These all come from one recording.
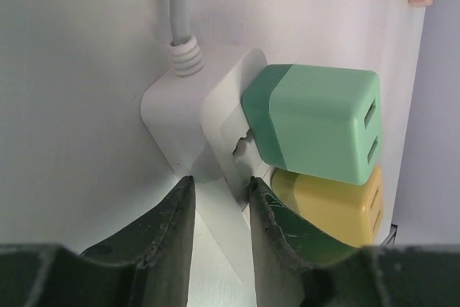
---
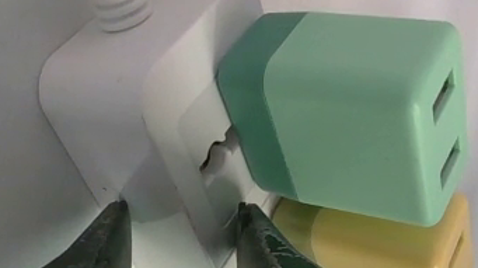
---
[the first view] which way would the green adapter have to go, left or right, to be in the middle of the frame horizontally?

left

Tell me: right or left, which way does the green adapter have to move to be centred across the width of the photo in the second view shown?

left

